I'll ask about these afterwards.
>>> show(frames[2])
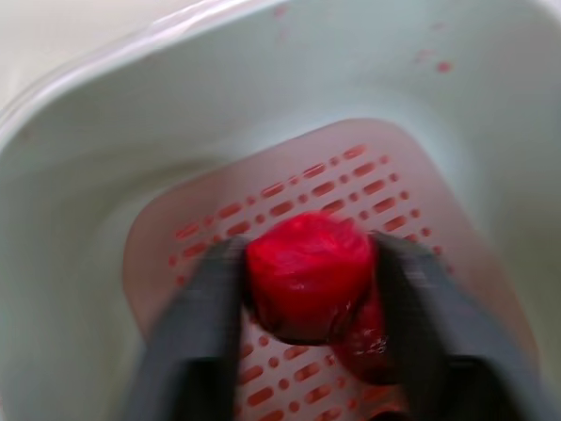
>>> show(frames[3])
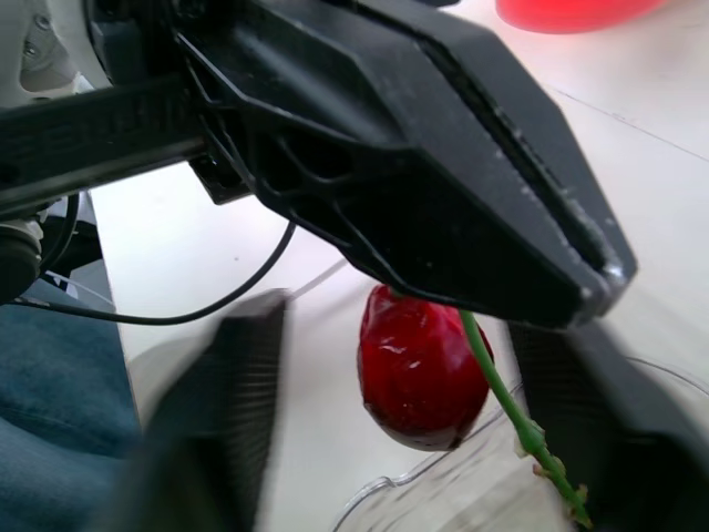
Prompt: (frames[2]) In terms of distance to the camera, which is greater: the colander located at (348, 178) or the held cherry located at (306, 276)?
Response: The colander is the more distant one.

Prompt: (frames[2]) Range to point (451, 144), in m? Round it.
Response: 0.14m.

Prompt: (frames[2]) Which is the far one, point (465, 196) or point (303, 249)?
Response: Point (465, 196) is further away.

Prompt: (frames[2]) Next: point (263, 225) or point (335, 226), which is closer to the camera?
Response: It's point (335, 226).

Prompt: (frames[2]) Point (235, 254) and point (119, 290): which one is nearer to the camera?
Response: Point (235, 254) is nearer the lens.

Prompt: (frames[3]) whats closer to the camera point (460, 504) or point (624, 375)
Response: Should be point (624, 375).

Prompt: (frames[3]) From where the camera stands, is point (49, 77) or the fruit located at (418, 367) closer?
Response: That's the fruit located at (418, 367).

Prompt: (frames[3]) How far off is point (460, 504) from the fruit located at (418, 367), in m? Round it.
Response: Straight line: 0.16m.

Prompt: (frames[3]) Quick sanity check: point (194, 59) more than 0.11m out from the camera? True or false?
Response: False.

